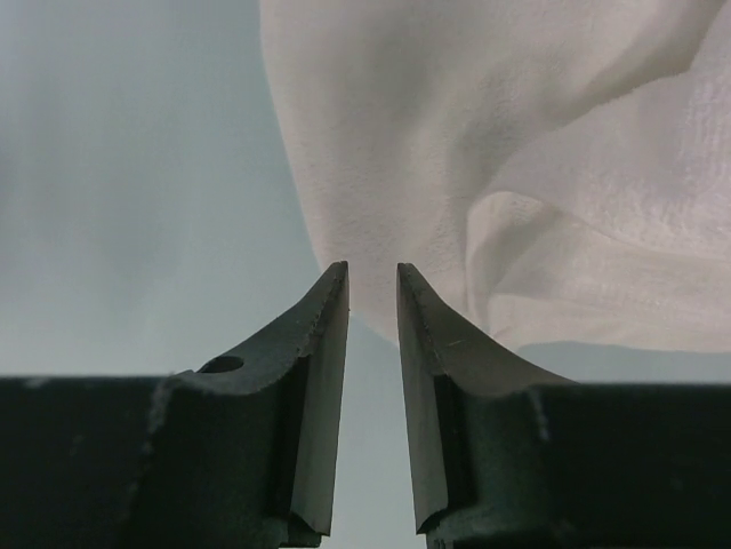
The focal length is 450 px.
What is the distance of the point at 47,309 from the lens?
0.726 ft

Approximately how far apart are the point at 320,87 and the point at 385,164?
0.04 m

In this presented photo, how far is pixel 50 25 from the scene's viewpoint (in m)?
0.19

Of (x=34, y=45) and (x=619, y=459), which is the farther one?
(x=34, y=45)

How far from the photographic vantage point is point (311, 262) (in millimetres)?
211

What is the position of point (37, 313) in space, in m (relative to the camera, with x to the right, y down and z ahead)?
(-0.176, 0.025, 0.222)

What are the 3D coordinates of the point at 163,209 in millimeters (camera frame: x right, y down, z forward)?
(-102, -27, 207)

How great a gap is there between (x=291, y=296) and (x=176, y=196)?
72 mm

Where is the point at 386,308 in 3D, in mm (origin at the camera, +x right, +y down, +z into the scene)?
(4, 20, 214)

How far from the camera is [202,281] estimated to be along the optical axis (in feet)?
0.71

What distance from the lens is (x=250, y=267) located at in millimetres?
213

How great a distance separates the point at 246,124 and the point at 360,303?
0.10m

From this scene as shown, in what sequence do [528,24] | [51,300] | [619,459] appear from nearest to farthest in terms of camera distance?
1. [619,459]
2. [528,24]
3. [51,300]

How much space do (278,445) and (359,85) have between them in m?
0.16

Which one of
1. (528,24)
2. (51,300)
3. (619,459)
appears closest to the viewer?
(619,459)

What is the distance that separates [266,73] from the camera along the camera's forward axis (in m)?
0.19

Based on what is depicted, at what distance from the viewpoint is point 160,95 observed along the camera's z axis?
0.636 feet

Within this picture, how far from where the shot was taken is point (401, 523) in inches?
9.88

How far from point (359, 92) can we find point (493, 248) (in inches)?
3.63

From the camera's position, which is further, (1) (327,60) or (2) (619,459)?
(1) (327,60)

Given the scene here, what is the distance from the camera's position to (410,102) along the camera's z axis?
185mm

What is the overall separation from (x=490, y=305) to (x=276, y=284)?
102mm
